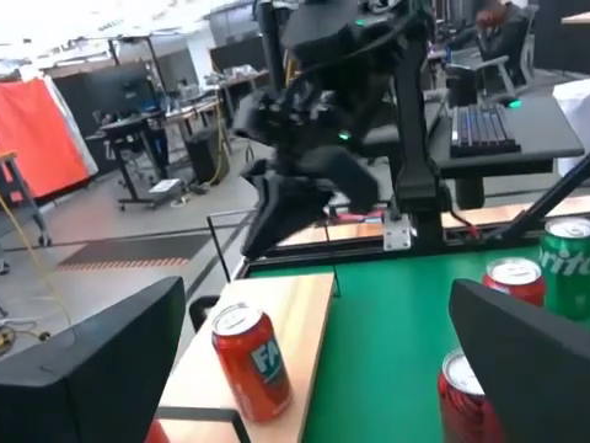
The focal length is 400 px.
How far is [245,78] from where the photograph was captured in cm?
535.8

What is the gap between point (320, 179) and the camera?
296mm

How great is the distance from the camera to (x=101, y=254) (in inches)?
135.89

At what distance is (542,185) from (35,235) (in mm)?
4727

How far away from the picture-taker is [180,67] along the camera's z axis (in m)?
5.153

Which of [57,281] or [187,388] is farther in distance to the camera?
[57,281]

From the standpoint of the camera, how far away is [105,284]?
290.2 centimetres

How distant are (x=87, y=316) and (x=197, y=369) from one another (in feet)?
7.762

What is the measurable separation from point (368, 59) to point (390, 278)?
458mm

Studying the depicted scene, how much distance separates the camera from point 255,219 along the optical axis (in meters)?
0.371

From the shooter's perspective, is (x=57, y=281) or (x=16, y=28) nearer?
(x=57, y=281)

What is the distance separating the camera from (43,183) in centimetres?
486.8

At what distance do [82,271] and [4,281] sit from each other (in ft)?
2.693

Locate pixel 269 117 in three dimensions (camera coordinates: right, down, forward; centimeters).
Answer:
(-2.1, -8.5, 32.7)

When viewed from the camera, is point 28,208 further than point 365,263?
Yes

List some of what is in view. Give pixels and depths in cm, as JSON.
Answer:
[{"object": "orange can", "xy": [251, 358], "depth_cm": 40.0}]

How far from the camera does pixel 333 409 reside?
48.4cm

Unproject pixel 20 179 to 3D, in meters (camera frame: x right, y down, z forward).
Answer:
(-2.667, -0.412, 3.751)
